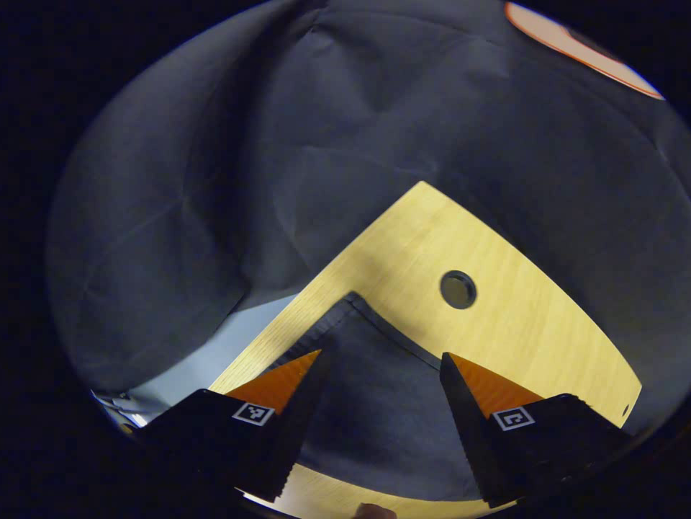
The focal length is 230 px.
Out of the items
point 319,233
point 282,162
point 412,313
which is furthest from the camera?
point 319,233

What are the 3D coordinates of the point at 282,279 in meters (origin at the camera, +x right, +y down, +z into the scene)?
(-0.242, 0.083, 0.853)

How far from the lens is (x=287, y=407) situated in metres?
0.082

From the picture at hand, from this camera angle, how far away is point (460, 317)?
240mm

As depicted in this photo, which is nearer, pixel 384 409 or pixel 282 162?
pixel 384 409

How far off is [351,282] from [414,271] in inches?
3.07

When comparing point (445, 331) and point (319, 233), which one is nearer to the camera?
point (445, 331)

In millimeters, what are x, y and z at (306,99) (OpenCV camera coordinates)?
(-92, -337, 328)

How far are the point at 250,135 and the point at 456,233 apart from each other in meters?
0.444

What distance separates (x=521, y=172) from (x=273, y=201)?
54.1 cm

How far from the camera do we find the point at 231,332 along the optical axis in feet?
2.810

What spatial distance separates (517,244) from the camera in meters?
0.319

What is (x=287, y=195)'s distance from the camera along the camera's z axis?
0.546 metres

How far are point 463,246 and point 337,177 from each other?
12.80 inches

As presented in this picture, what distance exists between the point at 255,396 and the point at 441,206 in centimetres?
35.6

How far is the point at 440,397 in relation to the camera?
0.188m

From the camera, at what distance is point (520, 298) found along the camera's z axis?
260 mm

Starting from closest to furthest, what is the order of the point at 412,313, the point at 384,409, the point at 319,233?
the point at 384,409
the point at 412,313
the point at 319,233

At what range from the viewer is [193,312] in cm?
63.6

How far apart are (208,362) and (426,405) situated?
96.3 cm

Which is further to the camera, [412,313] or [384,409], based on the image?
[412,313]

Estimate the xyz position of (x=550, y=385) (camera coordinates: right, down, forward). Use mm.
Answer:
(289, 216, 185)

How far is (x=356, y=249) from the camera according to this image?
0.893 feet
